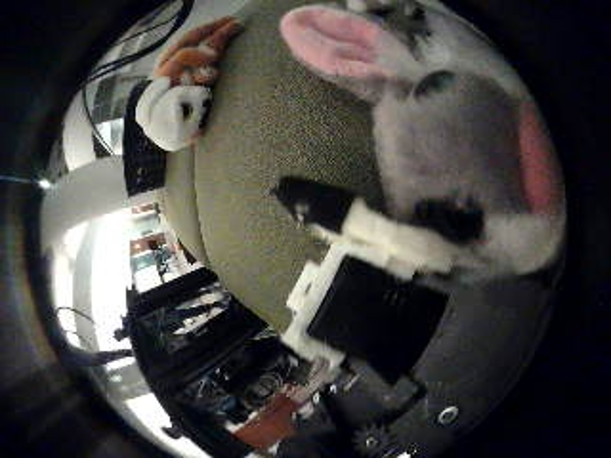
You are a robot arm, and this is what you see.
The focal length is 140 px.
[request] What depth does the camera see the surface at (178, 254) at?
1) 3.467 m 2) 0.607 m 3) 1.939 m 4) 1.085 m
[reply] 1) 3.467 m
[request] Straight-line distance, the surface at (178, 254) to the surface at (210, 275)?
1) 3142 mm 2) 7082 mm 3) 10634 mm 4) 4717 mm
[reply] 4) 4717 mm
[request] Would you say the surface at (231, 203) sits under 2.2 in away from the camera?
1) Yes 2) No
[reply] 2) No
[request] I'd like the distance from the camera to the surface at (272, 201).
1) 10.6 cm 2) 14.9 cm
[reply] 1) 10.6 cm
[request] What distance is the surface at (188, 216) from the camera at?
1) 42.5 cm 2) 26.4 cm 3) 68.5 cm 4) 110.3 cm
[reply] 2) 26.4 cm
